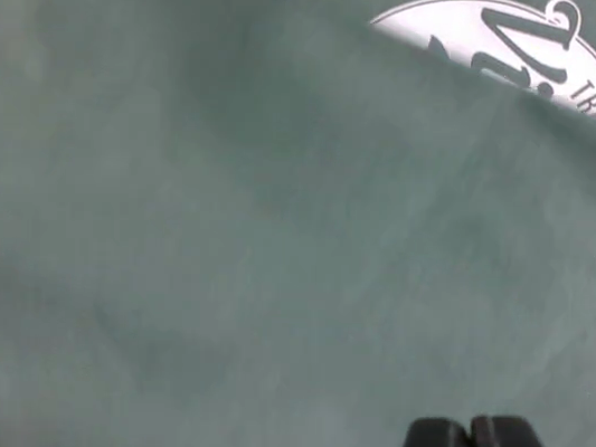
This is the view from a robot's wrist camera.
Prompt: At what distance from the camera does the logo at 517,60 appear? Measure in centimeters. A rough figure will do.
Response: 22 centimetres

Prompt: what depth is the surface at 183,339 at
Measure in centimeters. A rough figure will do.
Response: 22 centimetres

Prompt: The surface at 528,336 is less than 30 centimetres from camera, true? Yes or no?
Response: Yes

Prompt: Depth reading at the surface at 486,51? Measure in centimeters. A rough figure will do.
Response: 22 centimetres

Prompt: Is the surface at 259,360 less than 50 centimetres out from the lens? Yes or no?
Response: Yes

